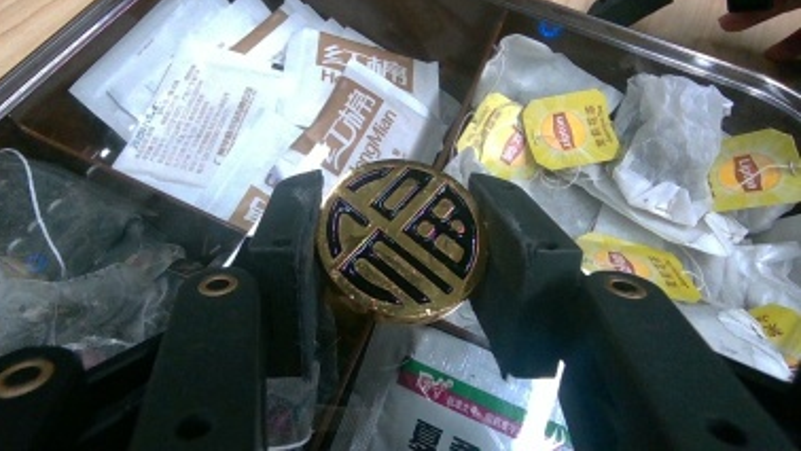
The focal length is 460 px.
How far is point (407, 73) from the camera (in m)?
0.200
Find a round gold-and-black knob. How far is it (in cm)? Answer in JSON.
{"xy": [401, 240], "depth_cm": 8.7}
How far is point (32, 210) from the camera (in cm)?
13.0
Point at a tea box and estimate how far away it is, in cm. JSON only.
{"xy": [39, 92], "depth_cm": 14.3}
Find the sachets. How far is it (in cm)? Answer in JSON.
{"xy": [223, 102], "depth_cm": 17.1}
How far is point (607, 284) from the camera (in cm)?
7.1
